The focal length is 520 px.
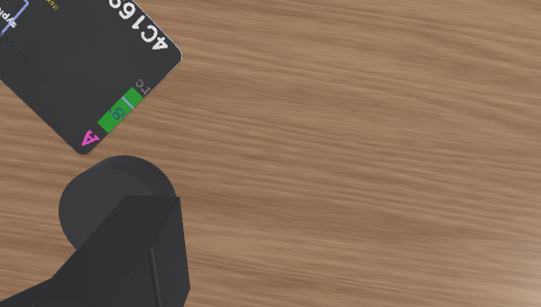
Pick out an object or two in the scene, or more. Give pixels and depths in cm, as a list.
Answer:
- cap (105, 193): 18.1 cm
- card (38, 16): 18.4 cm

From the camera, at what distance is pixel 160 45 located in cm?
18.0

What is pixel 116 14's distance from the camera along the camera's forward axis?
18.0 centimetres

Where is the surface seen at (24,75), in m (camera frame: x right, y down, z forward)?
(-0.084, -0.027, 0.190)

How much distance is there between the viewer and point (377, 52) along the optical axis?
0.171 meters

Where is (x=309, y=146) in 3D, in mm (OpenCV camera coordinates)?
(14, -2, 183)

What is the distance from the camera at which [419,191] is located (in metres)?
0.182

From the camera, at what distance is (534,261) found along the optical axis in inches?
7.20

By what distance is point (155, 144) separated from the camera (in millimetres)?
191

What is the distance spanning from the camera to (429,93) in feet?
0.566

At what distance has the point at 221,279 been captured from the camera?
0.202m
